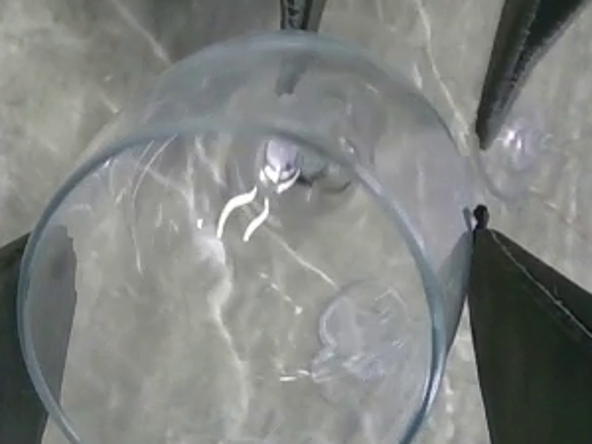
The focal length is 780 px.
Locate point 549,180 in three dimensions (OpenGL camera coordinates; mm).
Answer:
(167, 28, -511)

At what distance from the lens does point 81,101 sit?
0.916ft

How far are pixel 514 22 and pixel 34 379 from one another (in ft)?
0.529

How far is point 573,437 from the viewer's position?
0.093 meters

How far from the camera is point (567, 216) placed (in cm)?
53.1

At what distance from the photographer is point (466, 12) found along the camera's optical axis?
1.407 feet

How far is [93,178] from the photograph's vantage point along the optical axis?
0.466 ft

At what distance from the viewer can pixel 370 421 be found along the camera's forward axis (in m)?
0.158

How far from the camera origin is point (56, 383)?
13.7 centimetres

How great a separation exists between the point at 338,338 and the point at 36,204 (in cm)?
14.7

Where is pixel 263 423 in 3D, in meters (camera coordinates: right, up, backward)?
(-0.007, -0.041, -0.164)

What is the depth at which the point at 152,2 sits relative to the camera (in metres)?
0.294

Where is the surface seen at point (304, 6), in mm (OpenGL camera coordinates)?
(3, 63, -223)

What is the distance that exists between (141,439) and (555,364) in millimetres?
84

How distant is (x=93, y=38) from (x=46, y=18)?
0.062 feet

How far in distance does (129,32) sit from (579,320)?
23.0cm

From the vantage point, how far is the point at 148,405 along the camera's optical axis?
15.7 cm
